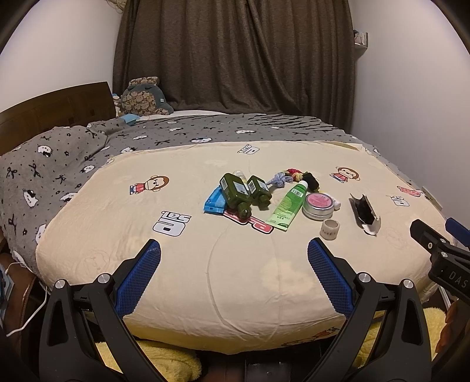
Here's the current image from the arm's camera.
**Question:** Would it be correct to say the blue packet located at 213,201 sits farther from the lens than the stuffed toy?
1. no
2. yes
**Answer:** 1

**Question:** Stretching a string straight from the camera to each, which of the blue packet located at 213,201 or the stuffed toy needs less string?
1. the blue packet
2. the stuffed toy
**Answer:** 1

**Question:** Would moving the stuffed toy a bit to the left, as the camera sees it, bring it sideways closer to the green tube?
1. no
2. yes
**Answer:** 1

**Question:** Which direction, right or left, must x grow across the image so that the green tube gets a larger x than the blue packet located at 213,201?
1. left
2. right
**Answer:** 2

